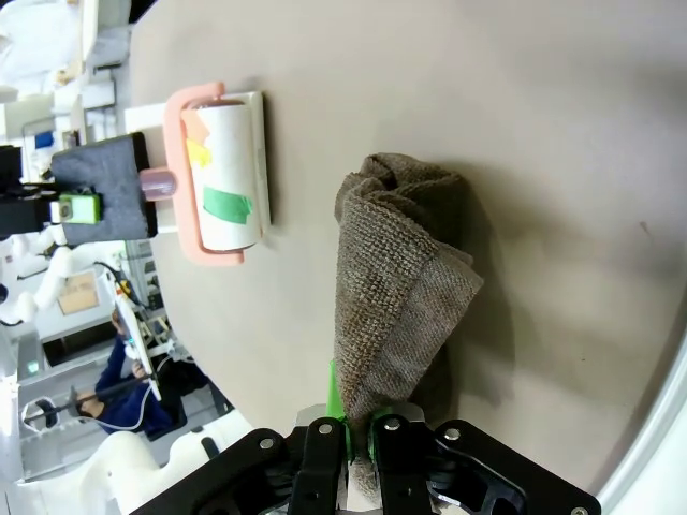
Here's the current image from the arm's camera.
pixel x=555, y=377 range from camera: 0.16 m
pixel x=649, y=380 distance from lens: 0.12 m
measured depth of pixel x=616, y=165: 0.12 m
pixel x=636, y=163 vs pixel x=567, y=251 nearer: Pixel x=636, y=163
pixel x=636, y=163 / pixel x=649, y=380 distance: 0.09 m
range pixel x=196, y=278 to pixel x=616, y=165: 0.50 m
